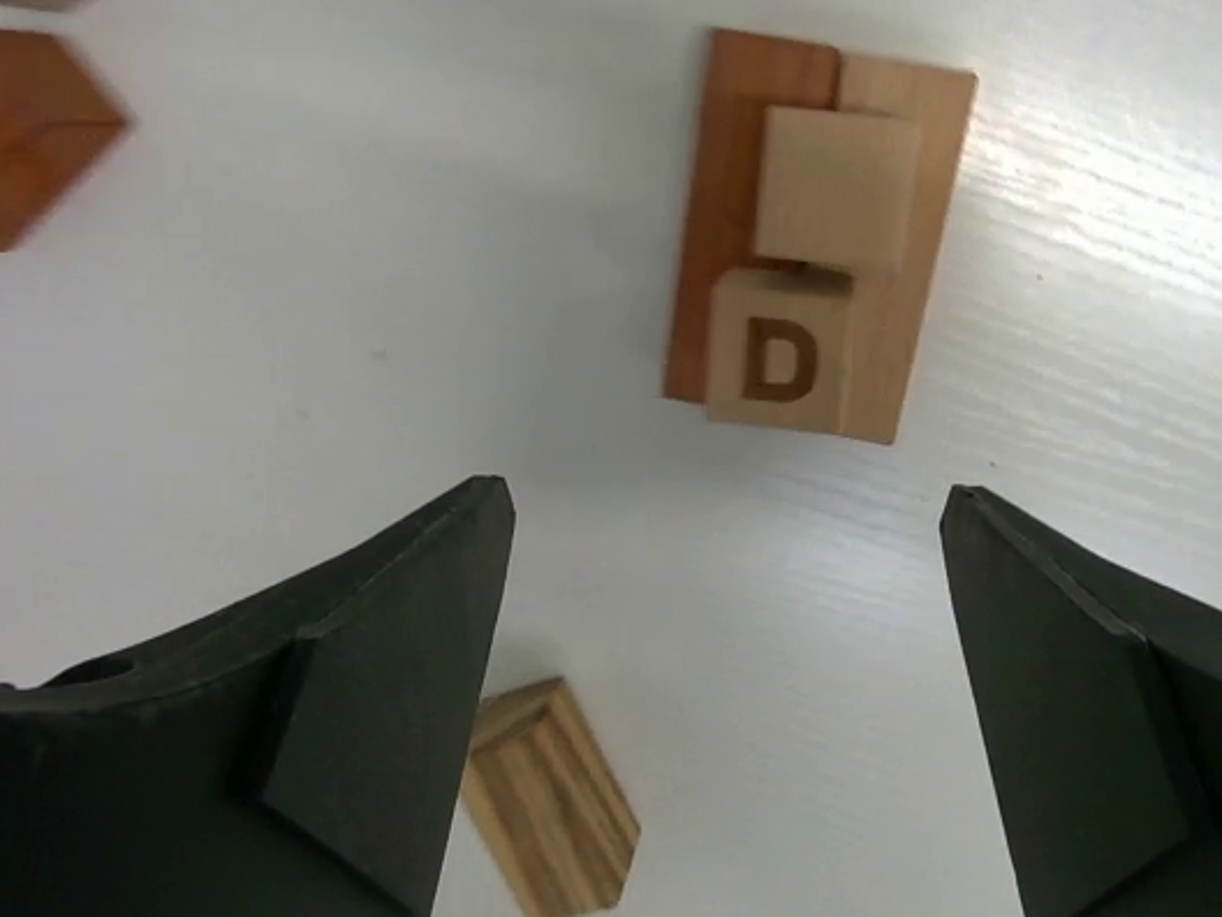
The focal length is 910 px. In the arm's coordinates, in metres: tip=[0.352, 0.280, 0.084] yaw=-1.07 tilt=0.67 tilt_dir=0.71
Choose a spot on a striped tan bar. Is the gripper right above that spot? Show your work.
Striped tan bar: at (547, 800)
Spot straight below the gripper: (759, 429)
Offset right in the image ≈ -0.062 m
Offset up in the image ≈ -0.113 m
Image right, in the arm's axes = (cos(yaw), sin(yaw)) = (cos(-1.07), sin(-1.07)) = (0.480, -0.877)
Image up, in the arm's axes = (-sin(yaw), cos(yaw)) = (0.877, 0.480)
Move = offset right × image right + offset up × image up = -0.062 × (0.480, -0.877) + (-0.113) × (0.877, 0.480) = (-0.129, 0.000) m
Target = tip + move = (0.352, 0.280) + (-0.129, 0.000) = (0.223, 0.280) m
Length of the move = √((-0.129)² + 0.000²) = 0.129 m
Lined up (within 0.02 m)? 0.129 ≥ 0.02, so no
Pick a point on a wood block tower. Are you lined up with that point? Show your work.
Wood block tower: at (818, 251)
Spot straight below the gripper: (759, 429)
Offset right in the image ≈ 0.012 m
Offset up in the image ≈ 0.038 m
Image right, in the arm's axes = (cos(yaw), sin(yaw)) = (cos(-1.07), sin(-1.07)) = (0.480, -0.877)
Image up, in the arm's axes = (-sin(yaw), cos(yaw)) = (0.877, 0.480)
Move = offset right × image right + offset up × image up = 0.012 × (0.480, -0.877) + 0.038 × (0.877, 0.480) = (0.039, 0.008) m
Target = tip + move = (0.352, 0.280) + (0.039, 0.008) = (0.391, 0.288) m
Length of the move = √(0.039² + 0.008²) = 0.040 m
Lined up (within 0.02 m)? 0.040 ≥ 0.02, so no
